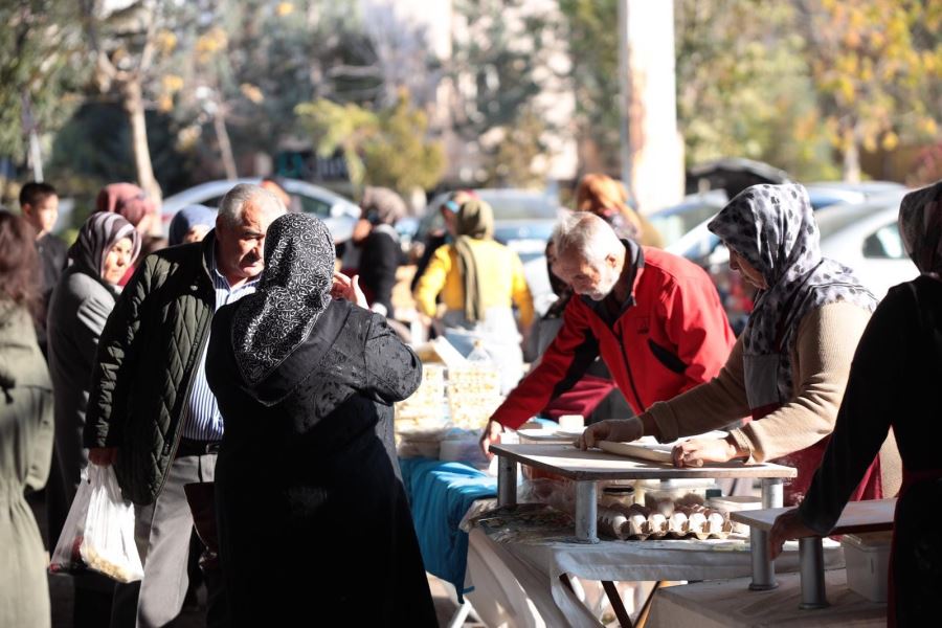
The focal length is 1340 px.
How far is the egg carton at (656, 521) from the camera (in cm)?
368.0
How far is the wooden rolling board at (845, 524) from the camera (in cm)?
314.5
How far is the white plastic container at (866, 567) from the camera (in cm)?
313.7
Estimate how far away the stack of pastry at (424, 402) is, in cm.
558.2
